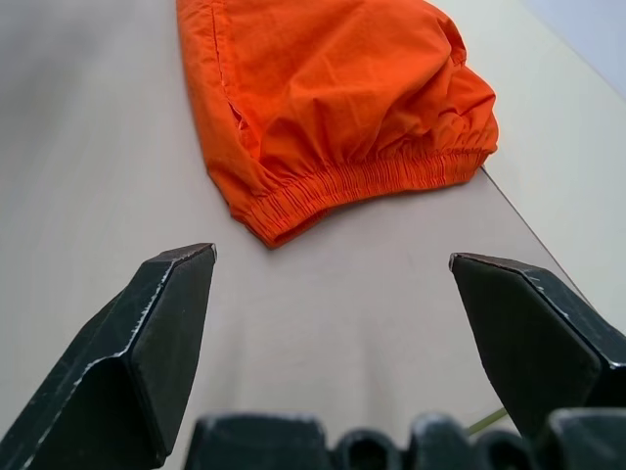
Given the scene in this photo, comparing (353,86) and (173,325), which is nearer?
(173,325)

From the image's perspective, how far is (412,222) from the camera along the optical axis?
0.268 meters

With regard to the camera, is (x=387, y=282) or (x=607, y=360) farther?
(x=387, y=282)

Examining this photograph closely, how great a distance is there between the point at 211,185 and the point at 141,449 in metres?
0.209

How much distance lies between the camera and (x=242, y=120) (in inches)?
9.75

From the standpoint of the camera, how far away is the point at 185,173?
0.258 metres

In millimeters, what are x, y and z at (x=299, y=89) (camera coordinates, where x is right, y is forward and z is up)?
(-5, 241, 91)

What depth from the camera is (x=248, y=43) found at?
0.906ft

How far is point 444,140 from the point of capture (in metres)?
0.268

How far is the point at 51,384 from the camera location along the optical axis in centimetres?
5.3

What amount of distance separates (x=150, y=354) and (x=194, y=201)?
0.638ft

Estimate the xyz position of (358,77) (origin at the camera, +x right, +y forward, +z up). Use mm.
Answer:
(32, 241, 98)

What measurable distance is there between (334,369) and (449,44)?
22.7 centimetres

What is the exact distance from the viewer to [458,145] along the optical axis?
26.9 centimetres

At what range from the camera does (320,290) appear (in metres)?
0.222

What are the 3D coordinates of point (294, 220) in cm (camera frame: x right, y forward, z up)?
(-0.7, 21.7, 0.8)

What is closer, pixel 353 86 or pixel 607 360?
pixel 607 360

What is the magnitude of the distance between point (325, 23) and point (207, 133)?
0.113m

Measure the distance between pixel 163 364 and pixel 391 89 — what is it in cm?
21.3

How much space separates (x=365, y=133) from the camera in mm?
230

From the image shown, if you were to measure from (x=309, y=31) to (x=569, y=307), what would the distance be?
257 mm

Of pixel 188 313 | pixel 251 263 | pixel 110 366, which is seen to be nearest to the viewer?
pixel 110 366

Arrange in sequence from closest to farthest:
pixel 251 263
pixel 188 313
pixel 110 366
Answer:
1. pixel 110 366
2. pixel 188 313
3. pixel 251 263
